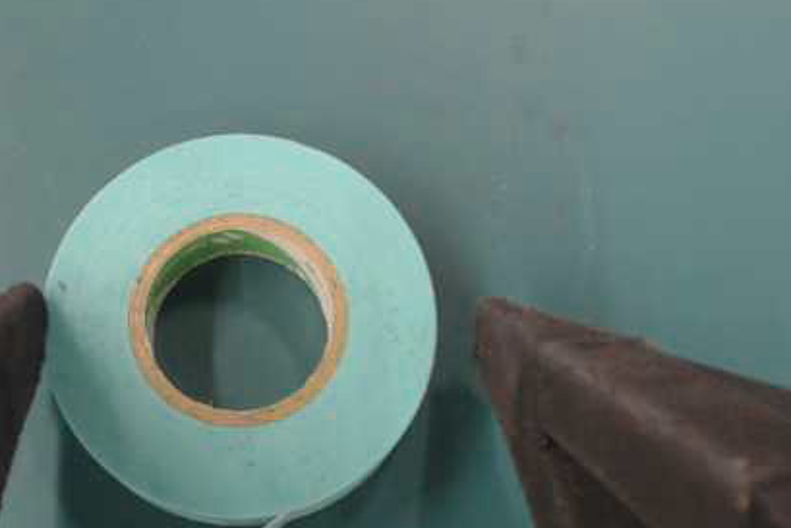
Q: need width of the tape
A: 5.3cm
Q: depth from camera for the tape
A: 17.5cm
